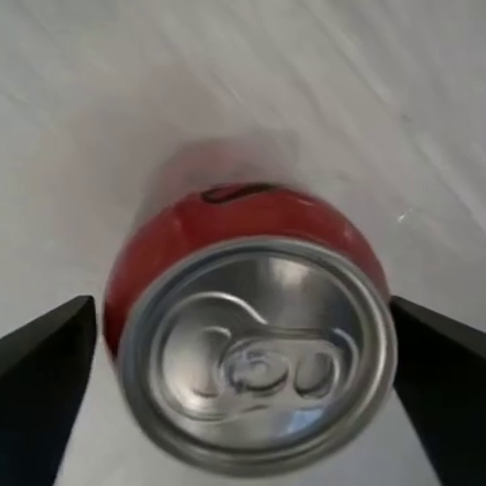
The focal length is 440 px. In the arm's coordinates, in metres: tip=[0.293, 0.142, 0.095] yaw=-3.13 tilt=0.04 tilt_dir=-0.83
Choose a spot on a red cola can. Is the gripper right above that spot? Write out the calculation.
Red cola can: at (251, 343)
Going straight down, the gripper lands at: (245, 317)
Offset right in the picture ≈ 0.000 m
Offset up in the picture ≈ 0.004 m
Picture right, in the arm's axes = (cos(yaw), sin(yaw)) = (cos(-3.13), sin(-3.13)) = (-1.000, -0.012)
Picture up, in the arm's axes = (-sin(yaw), cos(yaw)) = (0.012, -1.000)
Move = offset right × picture right + offset up × picture up = 0.000 × (-1.000, -0.012) + 0.004 × (0.012, -1.000) = (0.000, -0.004) m
Target = tip + move = (0.293, 0.142) + (0.000, -0.004) = (0.293, 0.138) m
Length of the move = √(0.000² + (-0.004)²) = 0.004 m
Lined up (within 0.02 m)? 0.004 < 0.02, so yes
